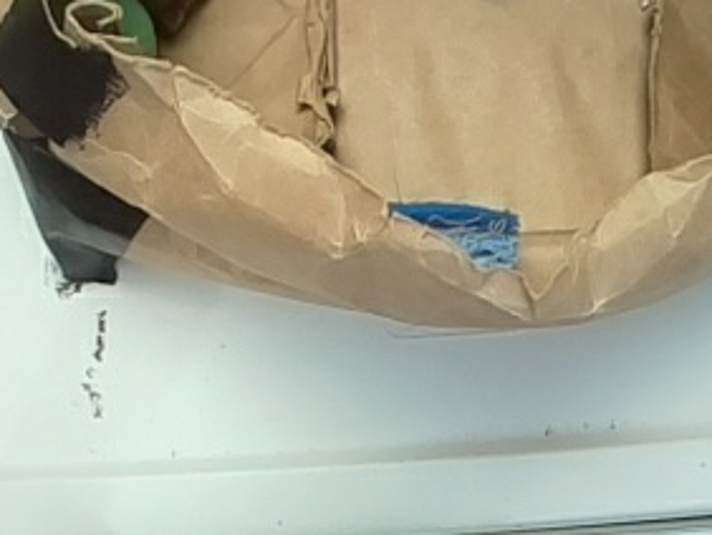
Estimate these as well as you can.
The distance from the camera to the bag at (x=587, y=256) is 16.4 cm.
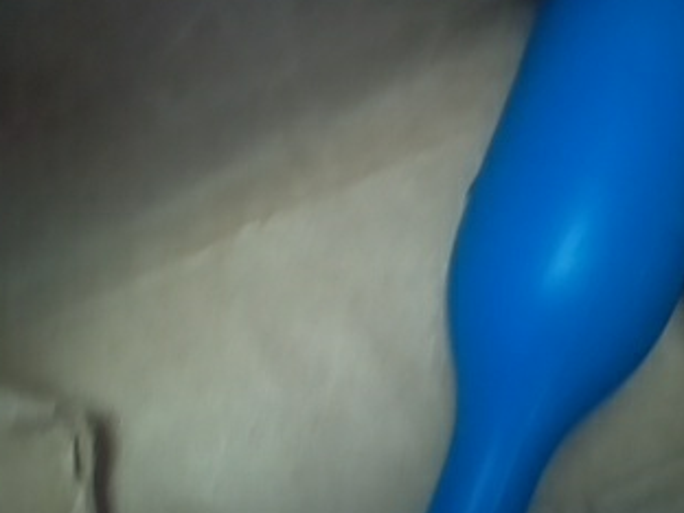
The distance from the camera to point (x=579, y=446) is 11.7 cm.
